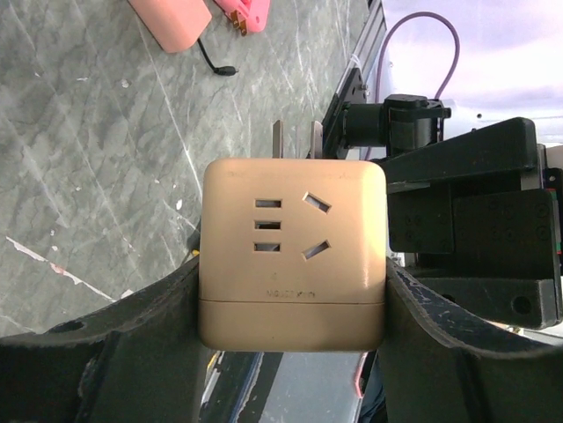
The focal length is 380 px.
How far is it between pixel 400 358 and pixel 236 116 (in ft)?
0.971

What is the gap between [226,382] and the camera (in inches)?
14.84

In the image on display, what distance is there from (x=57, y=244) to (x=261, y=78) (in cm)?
24.4

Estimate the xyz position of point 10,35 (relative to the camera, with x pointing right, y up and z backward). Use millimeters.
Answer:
(-134, 87, -199)

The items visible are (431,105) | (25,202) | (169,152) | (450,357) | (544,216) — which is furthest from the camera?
(431,105)

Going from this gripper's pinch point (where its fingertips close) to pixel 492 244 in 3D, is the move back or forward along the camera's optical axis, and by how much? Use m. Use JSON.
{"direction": "forward", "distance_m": 0.027}

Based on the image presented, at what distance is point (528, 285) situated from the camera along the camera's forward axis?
0.153 meters

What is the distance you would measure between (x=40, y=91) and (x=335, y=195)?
0.186 meters

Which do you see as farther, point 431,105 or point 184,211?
point 431,105

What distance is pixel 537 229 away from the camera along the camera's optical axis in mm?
160

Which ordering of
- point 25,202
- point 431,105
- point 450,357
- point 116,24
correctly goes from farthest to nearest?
1. point 431,105
2. point 116,24
3. point 25,202
4. point 450,357

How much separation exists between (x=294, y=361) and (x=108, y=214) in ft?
1.119

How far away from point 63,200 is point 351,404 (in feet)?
2.279

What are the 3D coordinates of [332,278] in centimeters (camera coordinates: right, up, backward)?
(1.5, -2.0, -11.0)

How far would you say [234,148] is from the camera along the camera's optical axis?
358 mm

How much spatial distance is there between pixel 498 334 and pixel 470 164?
0.119 m

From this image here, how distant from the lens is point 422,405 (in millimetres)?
82

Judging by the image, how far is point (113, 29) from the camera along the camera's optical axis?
24.5cm

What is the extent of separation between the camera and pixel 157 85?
27.8cm

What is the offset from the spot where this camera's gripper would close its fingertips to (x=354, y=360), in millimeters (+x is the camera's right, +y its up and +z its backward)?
(139, -277, -589)

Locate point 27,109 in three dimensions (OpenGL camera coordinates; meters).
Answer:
(-0.132, 0.053, -0.209)

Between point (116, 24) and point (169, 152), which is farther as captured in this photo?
point (169, 152)

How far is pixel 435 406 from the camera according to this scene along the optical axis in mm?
73

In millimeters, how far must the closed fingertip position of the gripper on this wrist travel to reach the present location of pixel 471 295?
87

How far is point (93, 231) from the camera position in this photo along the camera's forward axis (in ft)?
0.807

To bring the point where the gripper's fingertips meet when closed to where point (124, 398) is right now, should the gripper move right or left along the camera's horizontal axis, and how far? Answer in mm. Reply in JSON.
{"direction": "left", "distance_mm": 38}

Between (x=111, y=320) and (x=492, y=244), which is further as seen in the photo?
(x=492, y=244)
